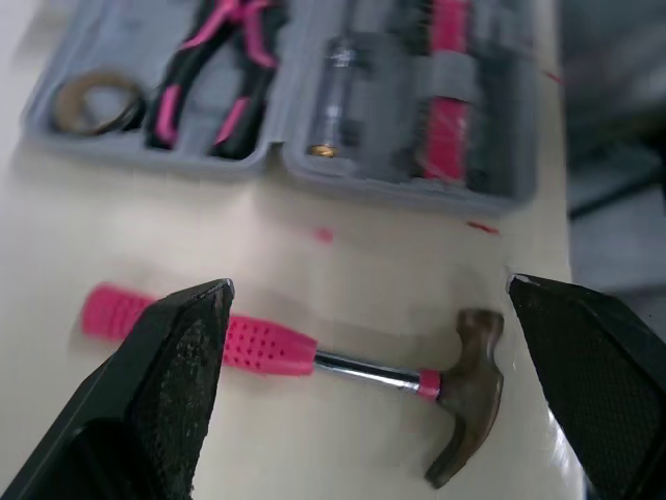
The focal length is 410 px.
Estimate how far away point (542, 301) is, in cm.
8.8
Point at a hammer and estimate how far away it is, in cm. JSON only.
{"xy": [264, 348], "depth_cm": 16.4}
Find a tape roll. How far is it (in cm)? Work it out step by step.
Position in the image: (70, 111)
Endpoints: (54, 103), (146, 103)
Size in the image = 146 - 54 = 92 px
Real size: about 4.2 cm
Distance from the camera = focal length * real size / size in the image = 410 * 4.2 / 92 = 18.7 cm
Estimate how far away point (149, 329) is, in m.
0.068
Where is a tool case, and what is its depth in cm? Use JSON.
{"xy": [130, 36], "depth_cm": 21.0}
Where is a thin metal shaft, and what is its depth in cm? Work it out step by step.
Position in the image: (352, 367)
Endpoints: (314, 359), (418, 382)
Size in the image = sqrt((418 - 314)^2 + (382 - 359)^2) = 107 px
Real size: about 4.4 cm
Distance from the camera = focal length * real size / size in the image = 410 * 4.4 / 107 = 16.9 cm
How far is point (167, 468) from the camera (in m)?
0.063
